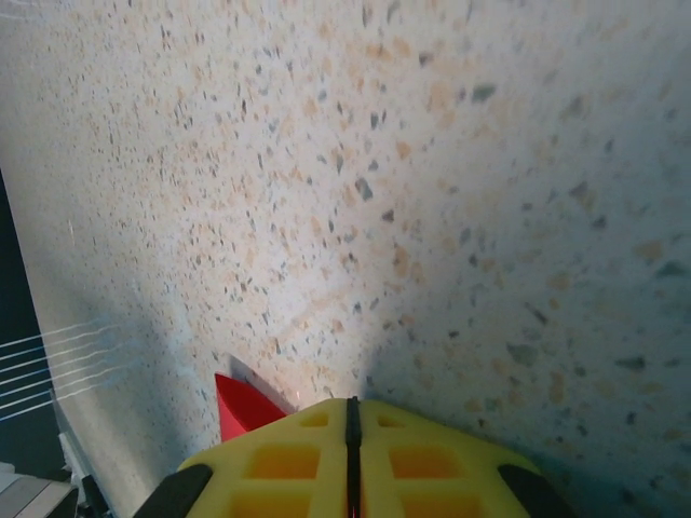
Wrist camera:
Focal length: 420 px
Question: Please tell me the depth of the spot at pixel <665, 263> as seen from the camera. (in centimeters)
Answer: 4.9

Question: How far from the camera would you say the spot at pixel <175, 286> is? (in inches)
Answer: 6.5

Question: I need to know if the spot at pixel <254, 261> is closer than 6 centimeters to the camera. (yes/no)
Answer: No.

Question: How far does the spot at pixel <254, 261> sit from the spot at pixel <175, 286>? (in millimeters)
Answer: 64

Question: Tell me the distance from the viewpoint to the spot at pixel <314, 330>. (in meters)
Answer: 0.103

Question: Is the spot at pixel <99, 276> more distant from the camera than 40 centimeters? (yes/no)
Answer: No.

